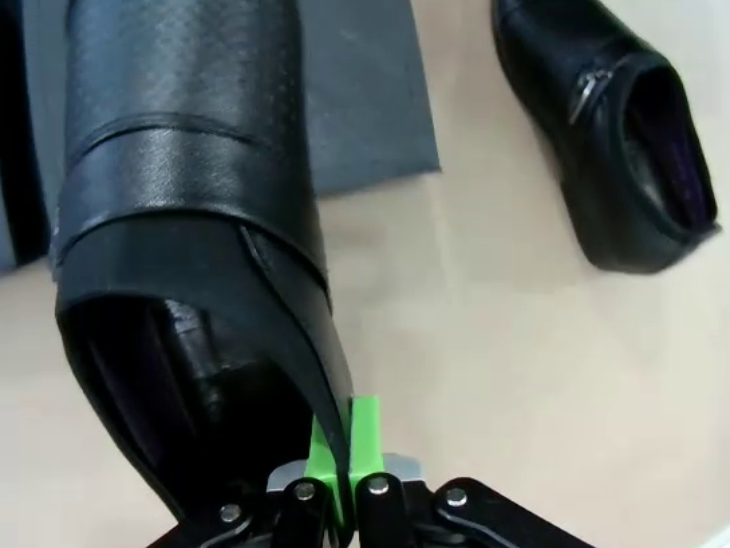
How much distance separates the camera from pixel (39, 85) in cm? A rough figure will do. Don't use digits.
Twenty centimetres
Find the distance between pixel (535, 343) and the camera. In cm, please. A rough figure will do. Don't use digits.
Thirty-two centimetres
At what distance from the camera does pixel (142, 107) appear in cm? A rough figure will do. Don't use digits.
Eleven centimetres
